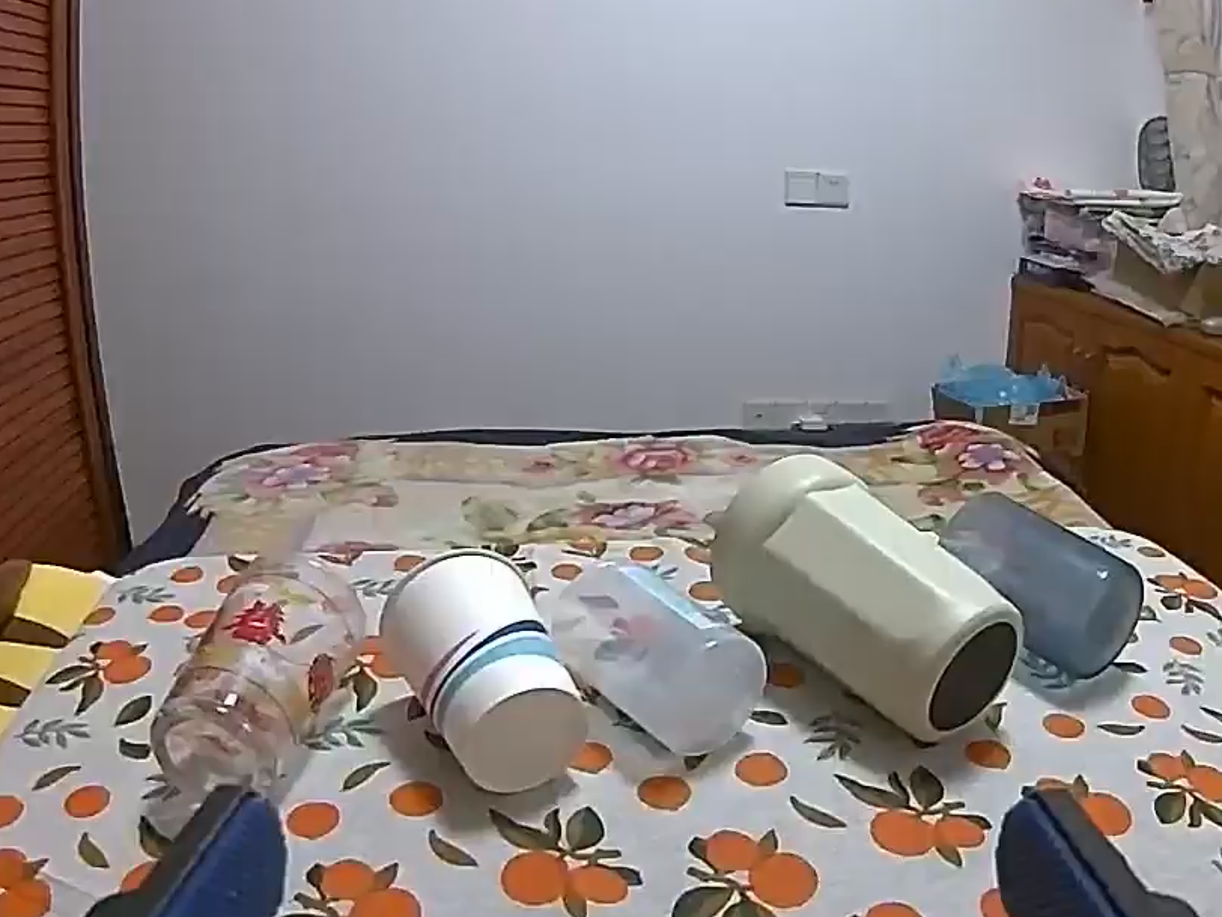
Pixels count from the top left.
Query: If x were measured rightward from the left edge, which of the blue-grey cup at (1052, 587) and the image centre would have the higher x, the centre or the object?
A. the centre B. the object
Result: B. the object
Query: Viewing this photo the right way up, on which side of the big cream cup at (864, 595) does the frosted plastic cup at (661, 655) appear: right or left?
A. left B. right
Result: A. left
Query: Which side of the big cream cup at (864, 595), right or left from the camera's view, is nearer to the blue-grey cup at (1052, 587) for a hand to reach in?
A. left B. right
Result: B. right
